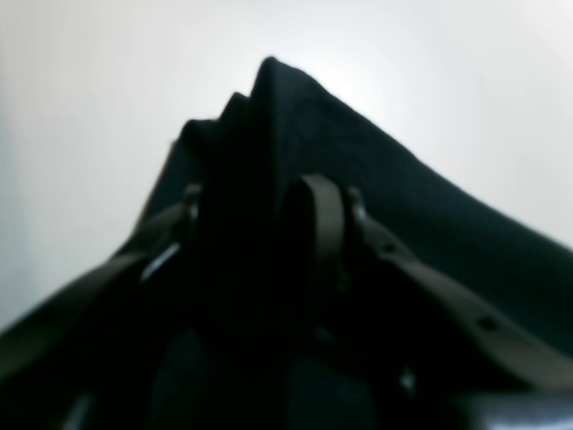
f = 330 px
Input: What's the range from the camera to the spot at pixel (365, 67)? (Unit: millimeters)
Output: around 152 millimetres
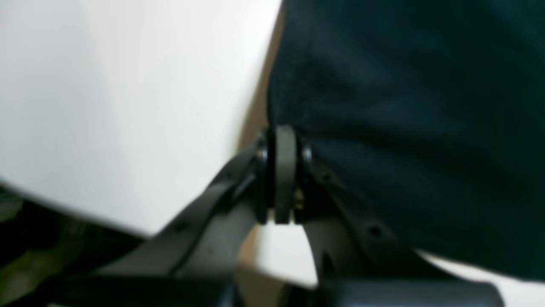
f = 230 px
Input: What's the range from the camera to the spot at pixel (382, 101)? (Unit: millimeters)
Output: around 149 millimetres
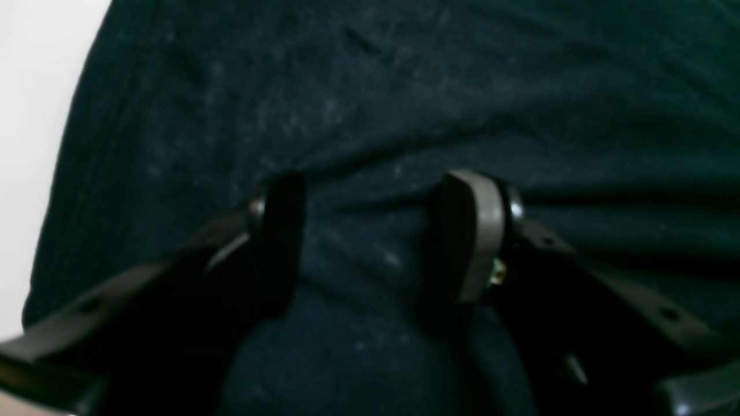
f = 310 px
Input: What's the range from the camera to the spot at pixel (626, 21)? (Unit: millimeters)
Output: around 126 millimetres
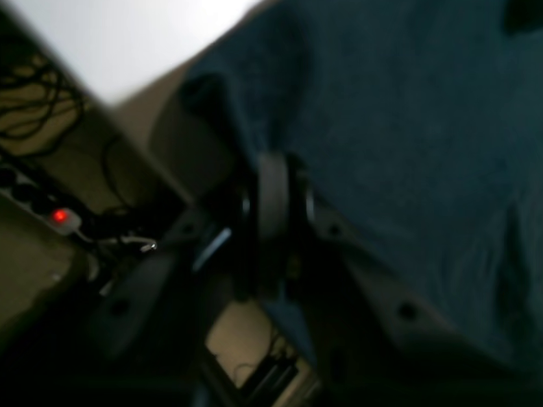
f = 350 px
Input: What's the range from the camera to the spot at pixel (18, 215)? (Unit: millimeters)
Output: around 707 millimetres
